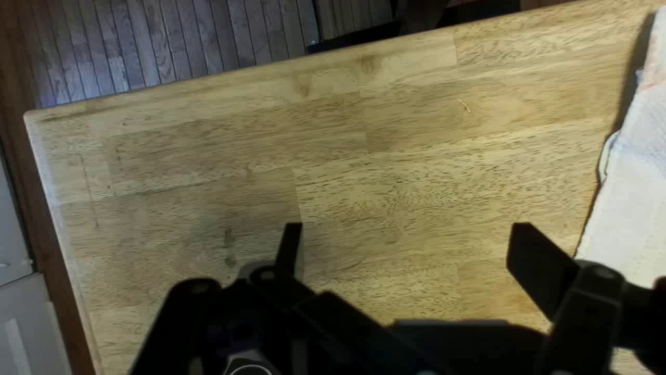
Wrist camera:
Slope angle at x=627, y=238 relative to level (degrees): 1
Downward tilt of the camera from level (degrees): 80
